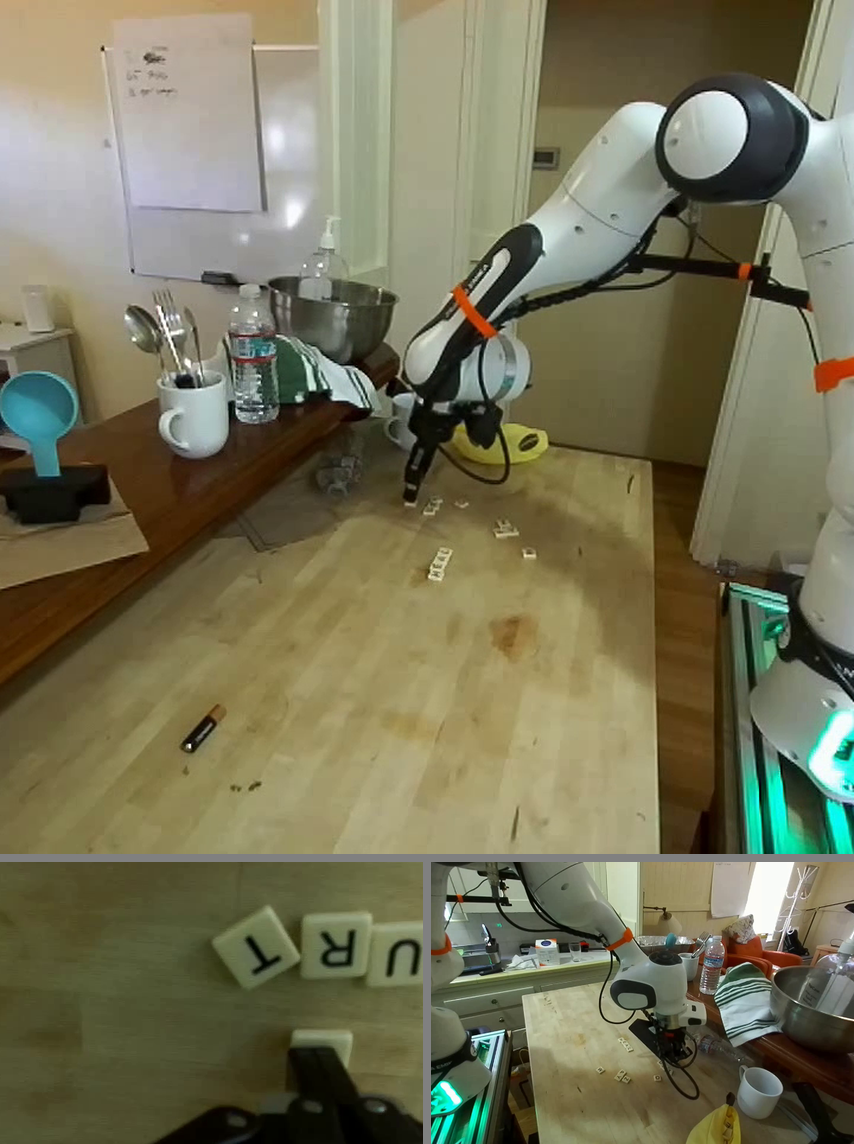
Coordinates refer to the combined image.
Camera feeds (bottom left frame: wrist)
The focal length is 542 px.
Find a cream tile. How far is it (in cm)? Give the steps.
Pixel: (330, 1037)
Edge pixels: (291, 1038), (353, 1050)
Size in the image = sqrt((353 - 291)**2 + (1050 - 1038)**2) = 63 px
Real size ~ 2.1 cm
Distance = focal length * real size / size in the image = 542 * 2.1 / 63 = 18.1 cm
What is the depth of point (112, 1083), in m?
0.179
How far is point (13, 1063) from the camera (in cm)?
17.4
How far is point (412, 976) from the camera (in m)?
0.155
